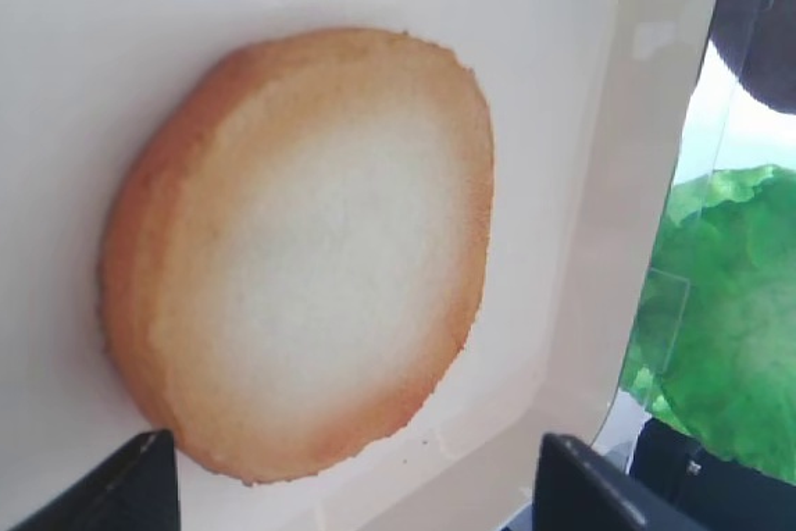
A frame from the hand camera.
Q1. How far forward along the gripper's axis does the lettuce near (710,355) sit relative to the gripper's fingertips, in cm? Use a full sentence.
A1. Along where the gripper points, the separation between its tips and the lettuce near (710,355) is 13.9 centimeters.

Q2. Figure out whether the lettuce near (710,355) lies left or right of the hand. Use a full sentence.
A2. The lateral correction needed for the lettuce near (710,355) is to the right.

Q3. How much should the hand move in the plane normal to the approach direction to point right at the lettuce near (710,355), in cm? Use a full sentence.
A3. To center the lettuce near (710,355) on the tool axis, the gripper moves 14.0 centimeters to the right and 4.7 centimeters down.

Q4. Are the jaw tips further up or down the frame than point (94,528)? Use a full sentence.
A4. In the frame, the jaw tips appear further up.

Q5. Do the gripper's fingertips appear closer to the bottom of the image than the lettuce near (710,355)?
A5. Yes.

